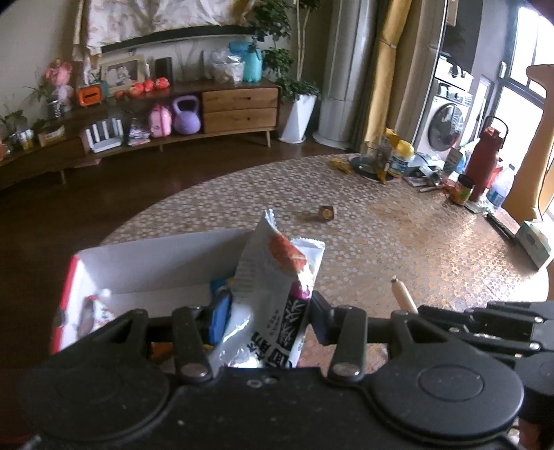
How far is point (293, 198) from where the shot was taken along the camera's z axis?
23.13 inches

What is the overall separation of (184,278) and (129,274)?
0.290 feet

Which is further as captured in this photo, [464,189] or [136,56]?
[136,56]

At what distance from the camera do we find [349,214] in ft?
1.848

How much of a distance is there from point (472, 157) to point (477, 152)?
0.028m

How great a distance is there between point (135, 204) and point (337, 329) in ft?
4.748

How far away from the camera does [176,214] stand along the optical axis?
20.63 inches

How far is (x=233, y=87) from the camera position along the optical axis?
1.408 metres

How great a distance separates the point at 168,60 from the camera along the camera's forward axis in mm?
1320

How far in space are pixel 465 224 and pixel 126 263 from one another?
81.0 centimetres

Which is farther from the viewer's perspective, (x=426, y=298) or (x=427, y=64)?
(x=427, y=64)

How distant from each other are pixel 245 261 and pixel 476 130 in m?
3.139

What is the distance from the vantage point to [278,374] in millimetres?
60

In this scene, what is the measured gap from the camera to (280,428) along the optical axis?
0.042 meters

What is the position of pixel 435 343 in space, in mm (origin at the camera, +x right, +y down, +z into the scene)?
(51, 33, 63)

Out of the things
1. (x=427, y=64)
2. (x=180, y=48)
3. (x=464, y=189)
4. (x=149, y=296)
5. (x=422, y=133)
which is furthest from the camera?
(x=422, y=133)

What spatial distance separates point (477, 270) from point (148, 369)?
2.168 feet

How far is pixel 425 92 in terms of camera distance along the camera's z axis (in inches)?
52.23

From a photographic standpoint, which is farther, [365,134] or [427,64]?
[365,134]

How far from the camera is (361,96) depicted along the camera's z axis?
5.207 ft

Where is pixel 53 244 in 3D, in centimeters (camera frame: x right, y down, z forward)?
(-119.5, 4.8, 103.8)

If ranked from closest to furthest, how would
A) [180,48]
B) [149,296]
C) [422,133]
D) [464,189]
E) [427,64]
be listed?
[149,296]
[464,189]
[427,64]
[180,48]
[422,133]

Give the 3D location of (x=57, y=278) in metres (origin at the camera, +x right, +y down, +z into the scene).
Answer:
(-1.032, 0.204, 0.914)
